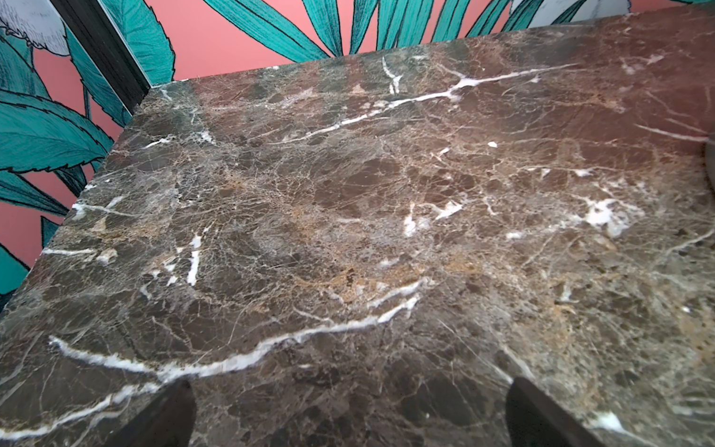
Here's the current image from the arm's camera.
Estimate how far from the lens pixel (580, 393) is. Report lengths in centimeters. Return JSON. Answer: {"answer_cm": 14.9}
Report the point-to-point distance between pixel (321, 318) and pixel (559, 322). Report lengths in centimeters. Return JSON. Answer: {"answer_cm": 12.5}
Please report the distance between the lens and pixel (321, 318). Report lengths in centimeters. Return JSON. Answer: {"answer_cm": 18.3}
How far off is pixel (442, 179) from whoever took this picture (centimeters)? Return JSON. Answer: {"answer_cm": 23.5}
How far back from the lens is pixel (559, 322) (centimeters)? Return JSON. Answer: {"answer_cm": 16.8}
